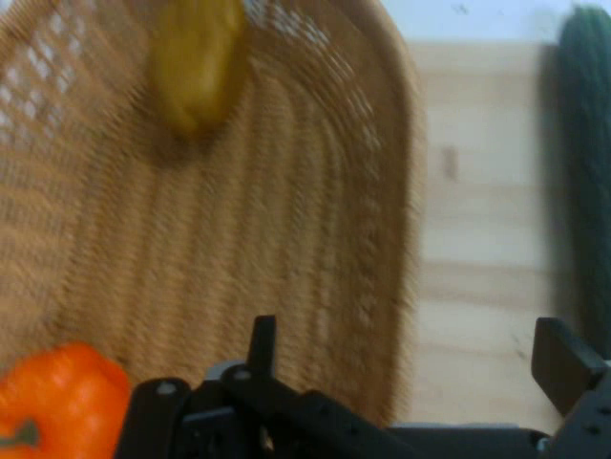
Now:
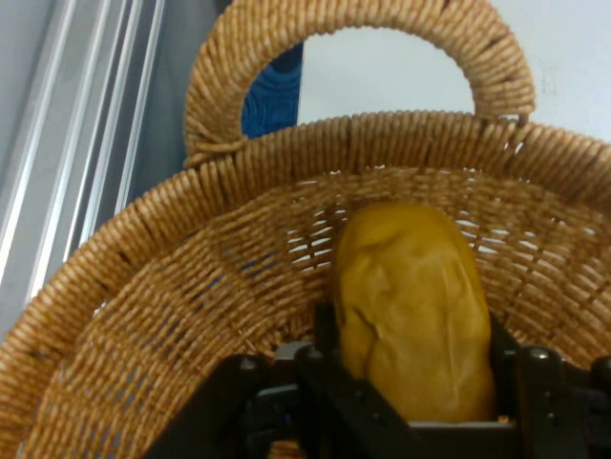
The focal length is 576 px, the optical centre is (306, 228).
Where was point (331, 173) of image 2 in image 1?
out of view
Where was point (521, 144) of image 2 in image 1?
out of view
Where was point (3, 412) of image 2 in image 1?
out of view
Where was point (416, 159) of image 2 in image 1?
out of view
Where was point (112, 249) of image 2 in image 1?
out of view
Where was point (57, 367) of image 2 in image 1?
[16, 44]
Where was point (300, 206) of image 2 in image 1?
out of view
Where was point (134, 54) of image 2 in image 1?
out of view
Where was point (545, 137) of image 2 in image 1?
out of view
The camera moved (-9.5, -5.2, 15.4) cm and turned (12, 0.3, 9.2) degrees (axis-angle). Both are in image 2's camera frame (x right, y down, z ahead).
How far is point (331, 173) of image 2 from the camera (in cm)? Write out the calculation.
Same point in image 1: out of view, so can't triangulate
Depth by eye ≈ 19.6 cm
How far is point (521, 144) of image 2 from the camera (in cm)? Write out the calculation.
Same point in image 1: out of view, so can't triangulate
Depth by eye ≈ 17.4 cm
